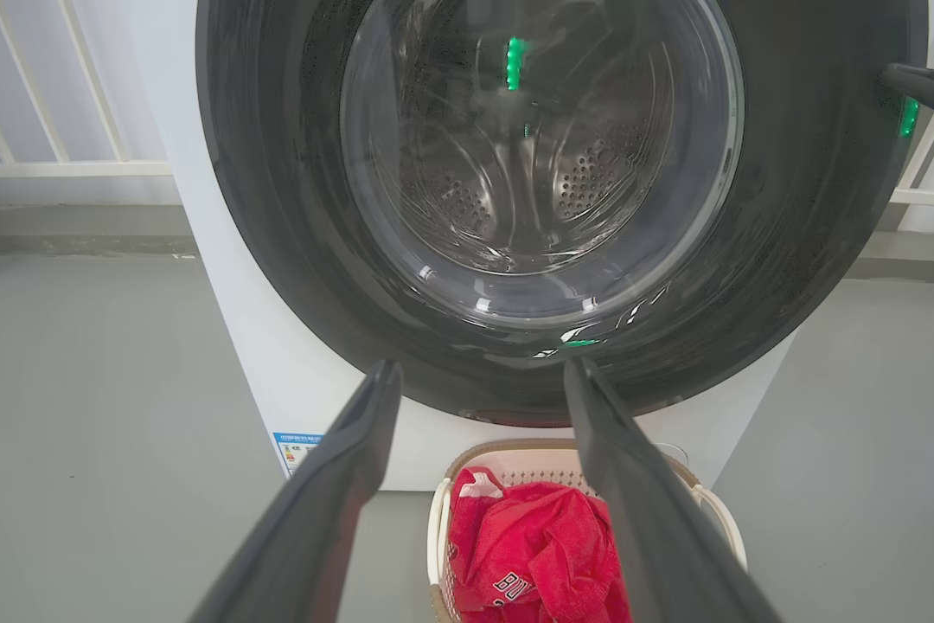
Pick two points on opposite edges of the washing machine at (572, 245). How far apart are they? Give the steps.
Physical size ≈ 54.3 cm
Edge pixels: (199, 245), (862, 245)
Apparent size = 862 - 199 = 663 px
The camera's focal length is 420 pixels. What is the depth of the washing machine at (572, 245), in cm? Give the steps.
Depth = focal length · physical size / apparent size = 420 · 54.3 / 663 = 34.4 cm
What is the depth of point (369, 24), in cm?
28.4
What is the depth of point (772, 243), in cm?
32.8
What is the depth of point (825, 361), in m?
0.856
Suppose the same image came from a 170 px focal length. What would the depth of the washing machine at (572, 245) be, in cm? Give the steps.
Depth = focal length · physical size / apparent size = 170 · 54.3 / 663 = 13.9 cm
